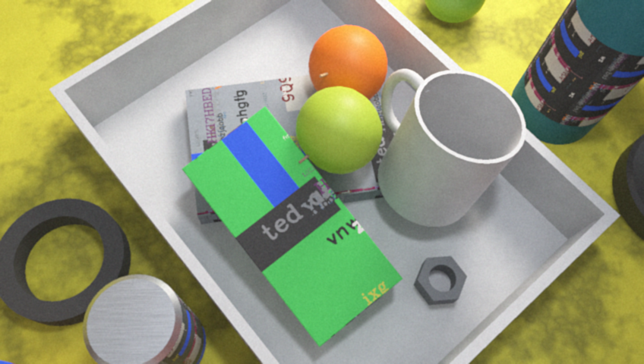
* **the mug at (460, 126) vs the can at (142, 324) nearer camera:** can
* **measured depth of the box at (292, 225) (centimetres):** 48
* **the point at (535, 236) → the mug at (460, 126) length (centimetres):** 13
